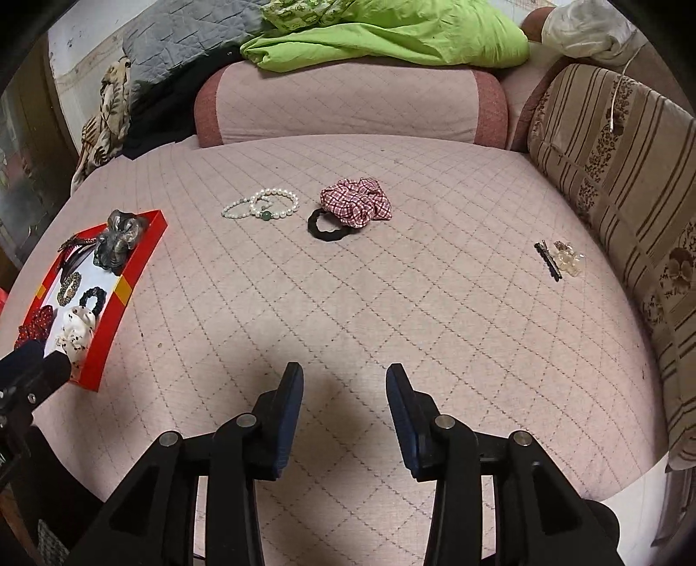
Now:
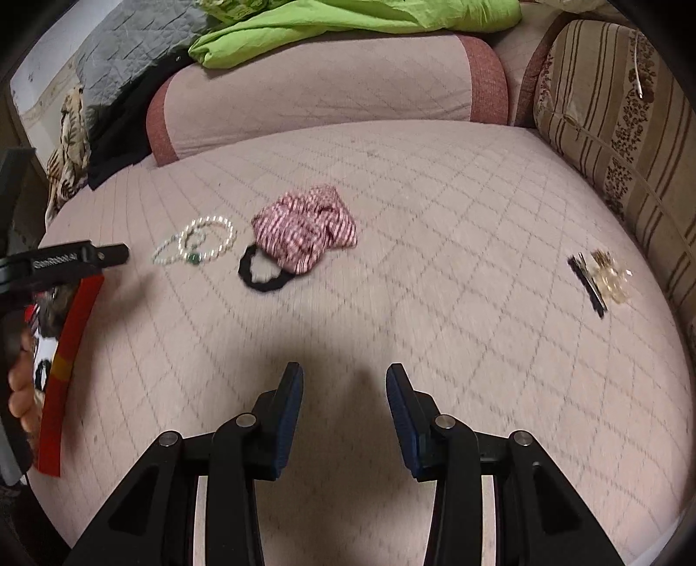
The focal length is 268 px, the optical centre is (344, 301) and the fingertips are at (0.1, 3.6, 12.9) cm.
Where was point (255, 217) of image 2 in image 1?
[325, 190]
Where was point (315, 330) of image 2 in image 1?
[366, 264]
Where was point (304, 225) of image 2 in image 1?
[361, 199]
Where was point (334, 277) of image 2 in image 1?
[376, 236]
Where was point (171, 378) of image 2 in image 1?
[252, 291]
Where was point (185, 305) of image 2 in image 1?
[261, 246]
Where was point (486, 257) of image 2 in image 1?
[475, 235]
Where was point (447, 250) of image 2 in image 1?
[449, 229]
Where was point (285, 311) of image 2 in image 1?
[345, 252]
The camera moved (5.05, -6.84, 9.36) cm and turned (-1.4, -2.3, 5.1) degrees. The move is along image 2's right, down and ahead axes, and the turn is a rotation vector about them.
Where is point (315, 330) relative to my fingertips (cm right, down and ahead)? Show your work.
Same point in image 1: (366, 264)
Lens distortion: small
Corrected for the turn = (366, 264) rotated by (1.4, 2.3, -5.1) degrees = (373, 255)
Shift in y = 255 − 330 = -75 px
Pixels from centre = 255 − 301 = -46 px
Depth = (focal length × move down − pixels from centre × move ahead) ÷ shift = (268 × (-6.84) − (-46) × 9.36) ÷ (-75) = (-1833.12 − (-430.56)) ÷ (-75) = -1402.56 ÷ (-75) = 18.7 cm
Right of the camera = (x − centre x) × depth ÷ focal length = (315 − 344) × 18.7 ÷ 268 = -2.0 cm
Down from the camera = (y − centre y) × depth ÷ focal length = (330 − 301) × 18.7 ÷ 268 = 2.0 cm
From the fingertips = (right, down, depth) − fingertips = (-2.0, 2.0, 18.7) − (0.1, 3.6, 12.9) = (-2.1, -1.6, 5.8) cm
Would the fingertips close on that exact spot? no
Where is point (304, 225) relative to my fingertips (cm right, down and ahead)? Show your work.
Same point in image 1: (361, 199)
Lens distortion: small
Corrected for the turn = (361, 199) rotated by (1.4, 2.3, -5.1) degrees = (362, 190)
Shift in x = 362 − 304 = 58 px
Pixels from centre = 362 − 344 = 18 px
Depth = (focal length × move right − pixels from centre × move ahead) ÷ shift = (268 × 5.05 − 18 × 9.36) ÷ 58 = (1353.4 − 168.48) ÷ 58 = 1184.92 ÷ 58 = 20.4 cm
Right of the camera ≈ -3.1 cm
Down from the camera ≈ -5.9 cm
From the fingertips = (right, down, depth) − fingertips = (-3.1, -5.9, 20.4) − (0.1, 3.6, 12.9) = (-3.2, -9.5, 7.5) cm
Would the fingertips close on that exact spot? no
